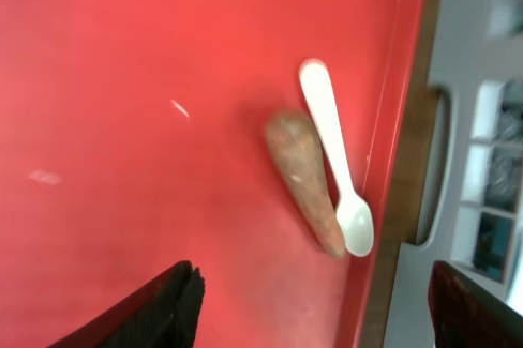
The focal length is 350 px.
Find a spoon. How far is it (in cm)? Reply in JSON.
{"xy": [354, 214], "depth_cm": 27.9}
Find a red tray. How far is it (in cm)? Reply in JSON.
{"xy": [137, 57], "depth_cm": 19.8}
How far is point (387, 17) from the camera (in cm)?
28.8
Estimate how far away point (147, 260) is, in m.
0.21
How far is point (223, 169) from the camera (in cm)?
23.1
